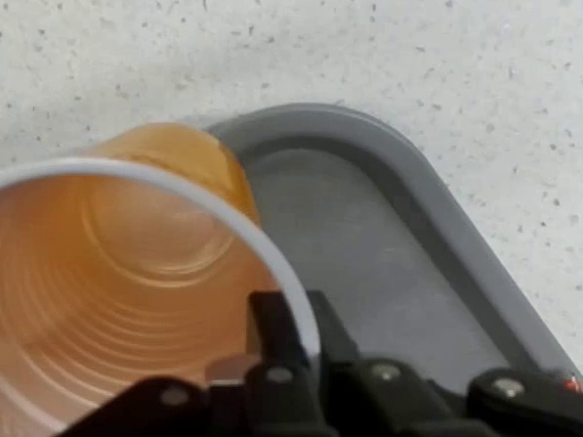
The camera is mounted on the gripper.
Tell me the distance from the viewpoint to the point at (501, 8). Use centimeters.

28.5 centimeters

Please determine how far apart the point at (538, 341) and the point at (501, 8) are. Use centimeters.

13.2 centimeters

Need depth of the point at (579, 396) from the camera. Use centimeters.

12.5 centimeters

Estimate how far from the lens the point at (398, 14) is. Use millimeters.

283 millimeters

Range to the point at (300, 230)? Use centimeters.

30.8 centimeters

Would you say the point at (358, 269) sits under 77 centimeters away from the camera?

yes

